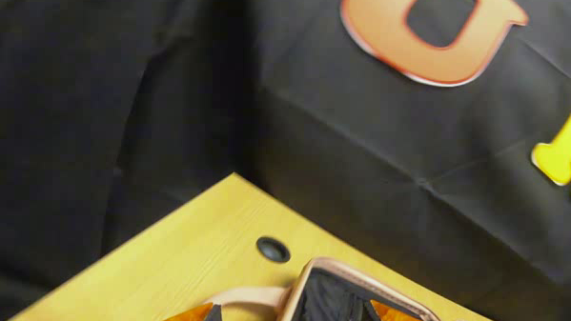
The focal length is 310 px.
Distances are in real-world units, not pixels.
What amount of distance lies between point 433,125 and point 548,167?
25.7 cm

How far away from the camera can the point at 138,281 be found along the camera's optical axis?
263 mm

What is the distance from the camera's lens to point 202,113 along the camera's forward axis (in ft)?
1.800

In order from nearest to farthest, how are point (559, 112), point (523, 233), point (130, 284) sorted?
point (130, 284) → point (559, 112) → point (523, 233)

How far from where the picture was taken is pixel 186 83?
0.527 m

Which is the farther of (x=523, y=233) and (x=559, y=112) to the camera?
(x=523, y=233)

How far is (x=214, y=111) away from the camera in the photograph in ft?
1.785

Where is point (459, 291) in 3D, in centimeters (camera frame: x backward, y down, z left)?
(-50.9, 30.9, -36.7)

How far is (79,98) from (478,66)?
669mm

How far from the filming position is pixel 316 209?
1.791 feet

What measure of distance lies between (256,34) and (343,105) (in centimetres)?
20.3

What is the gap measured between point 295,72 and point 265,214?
0.907ft

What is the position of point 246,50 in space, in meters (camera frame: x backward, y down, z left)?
(-0.496, -0.216, 0.069)

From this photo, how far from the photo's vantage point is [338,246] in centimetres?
51.9

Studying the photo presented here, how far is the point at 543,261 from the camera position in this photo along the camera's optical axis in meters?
0.437

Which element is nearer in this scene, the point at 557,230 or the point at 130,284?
the point at 130,284

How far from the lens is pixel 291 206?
0.561m

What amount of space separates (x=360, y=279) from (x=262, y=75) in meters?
0.392

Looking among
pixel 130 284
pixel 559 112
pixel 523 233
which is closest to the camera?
pixel 130 284

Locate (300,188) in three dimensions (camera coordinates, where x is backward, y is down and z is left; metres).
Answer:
(-0.544, 0.056, -0.027)

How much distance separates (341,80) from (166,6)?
0.338 metres

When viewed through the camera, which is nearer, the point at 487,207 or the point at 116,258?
the point at 116,258

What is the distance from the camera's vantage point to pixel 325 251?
48.6cm
